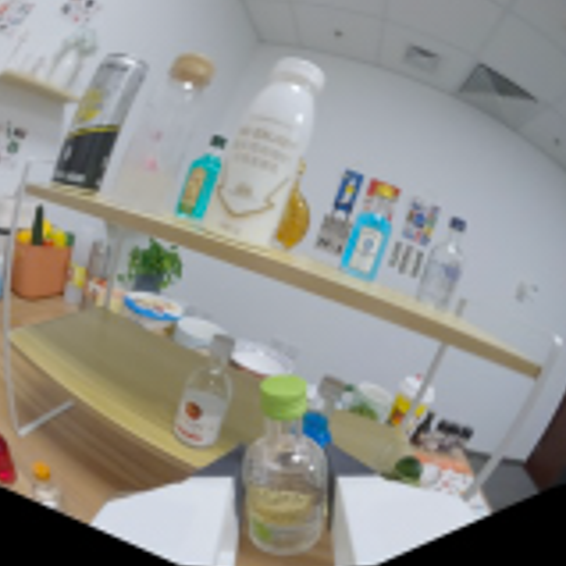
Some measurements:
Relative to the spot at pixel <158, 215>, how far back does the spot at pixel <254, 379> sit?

approx. 15.9 cm

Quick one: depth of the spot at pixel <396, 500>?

approx. 6.9 cm

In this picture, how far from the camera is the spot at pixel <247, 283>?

approx. 207.5 cm

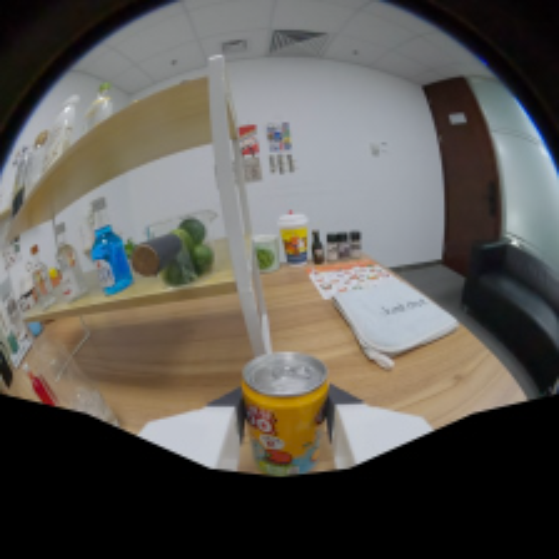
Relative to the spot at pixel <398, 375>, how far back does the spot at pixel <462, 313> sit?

approx. 110.5 cm

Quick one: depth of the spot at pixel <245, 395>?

approx. 9.6 cm

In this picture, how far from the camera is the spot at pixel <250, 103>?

approx. 147.1 cm

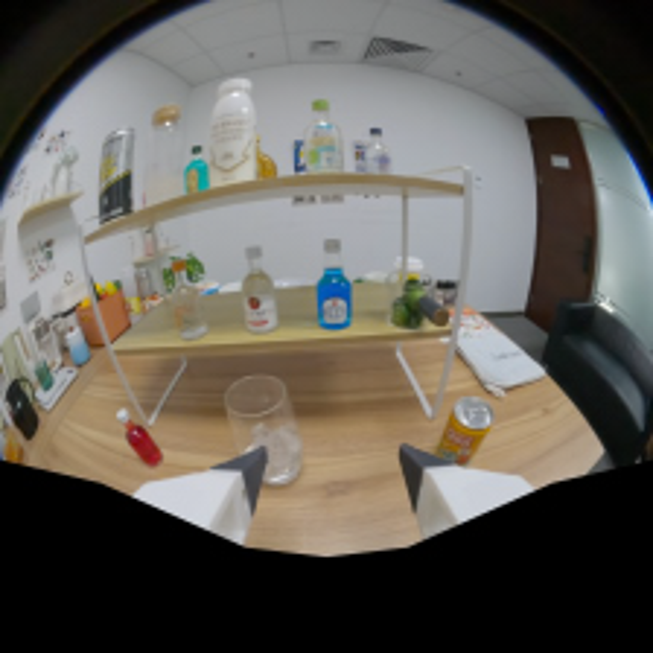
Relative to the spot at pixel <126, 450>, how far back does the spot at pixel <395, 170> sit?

approx. 144.2 cm

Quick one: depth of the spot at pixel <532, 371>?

approx. 40.0 cm

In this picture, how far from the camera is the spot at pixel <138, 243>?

approx. 115.5 cm

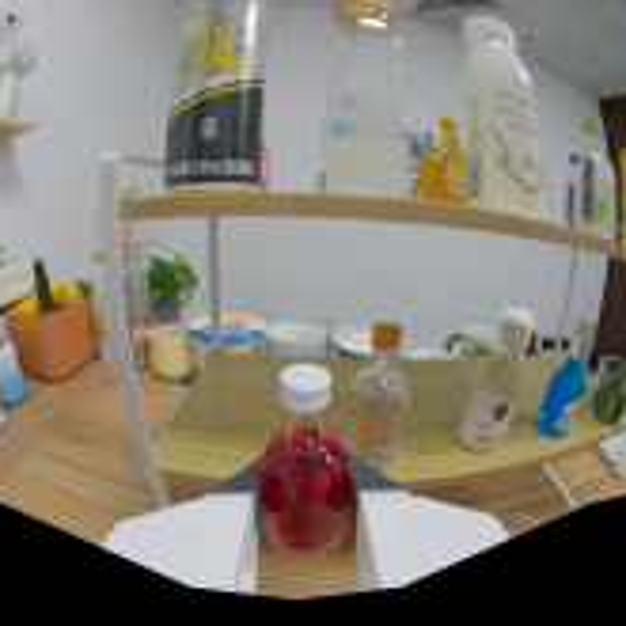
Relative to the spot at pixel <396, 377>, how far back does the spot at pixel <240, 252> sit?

approx. 175.3 cm

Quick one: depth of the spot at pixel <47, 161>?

approx. 74.3 cm

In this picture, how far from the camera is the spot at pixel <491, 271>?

approx. 200.9 cm

